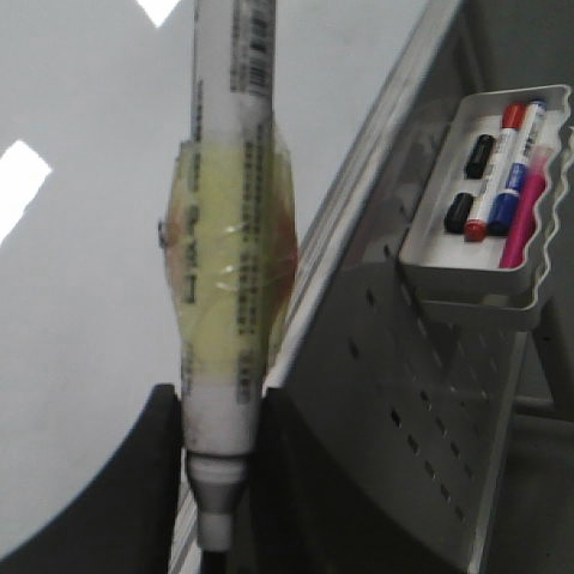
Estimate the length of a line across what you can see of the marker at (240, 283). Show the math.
Real span: about 2.5 cm
Opposite edges: (170, 288), (294, 281)
Apparent span = sqrt((294 - 170)^2 + (288 - 281)^2) = 124 px
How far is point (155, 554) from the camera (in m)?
0.064
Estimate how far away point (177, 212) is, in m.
0.112
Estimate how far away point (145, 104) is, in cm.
29.0
